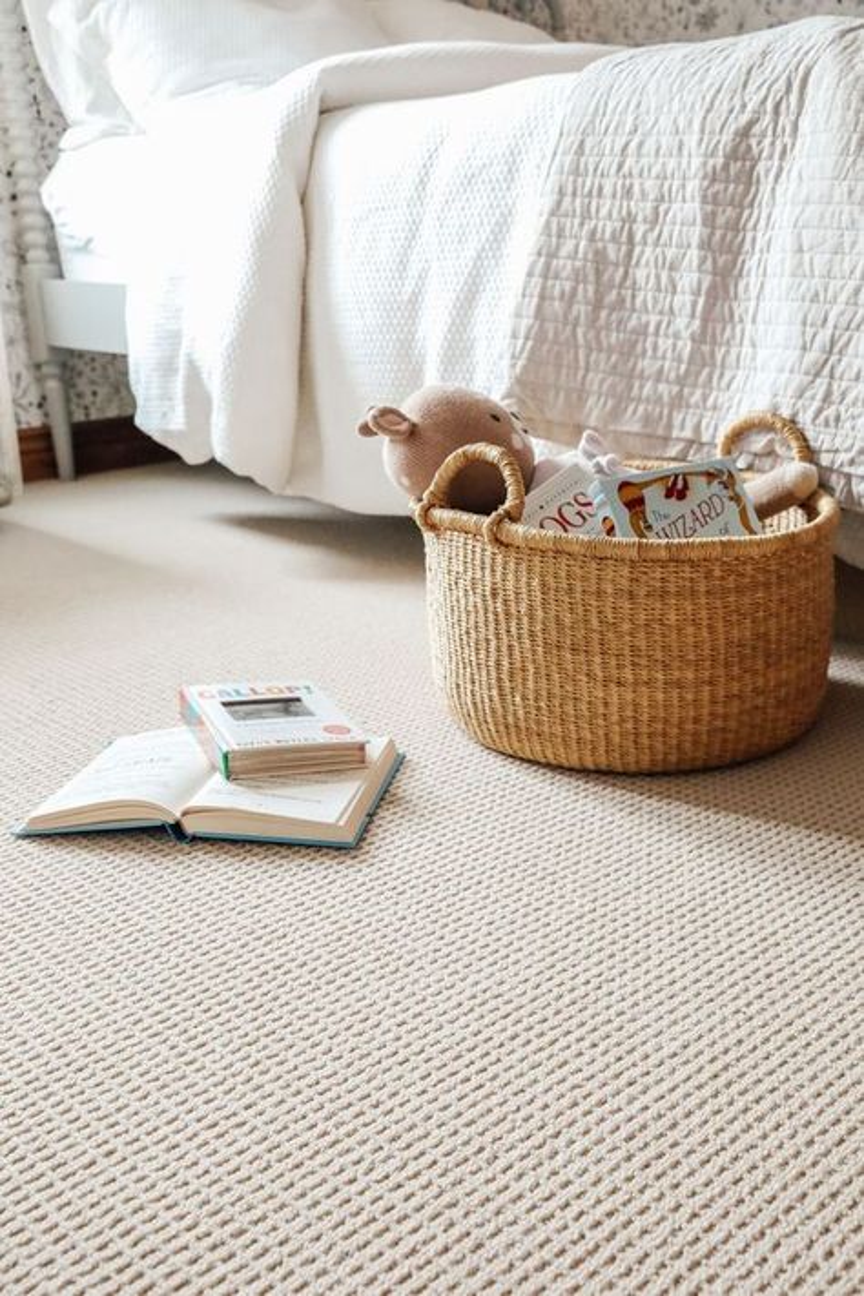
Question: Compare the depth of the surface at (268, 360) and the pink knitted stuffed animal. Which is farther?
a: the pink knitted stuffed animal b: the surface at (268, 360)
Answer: b

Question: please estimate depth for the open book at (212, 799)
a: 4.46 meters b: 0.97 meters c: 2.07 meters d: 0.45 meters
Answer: c

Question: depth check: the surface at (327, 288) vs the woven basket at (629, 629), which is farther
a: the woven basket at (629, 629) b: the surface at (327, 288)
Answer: b

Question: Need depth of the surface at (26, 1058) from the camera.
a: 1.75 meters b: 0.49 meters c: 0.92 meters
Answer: a

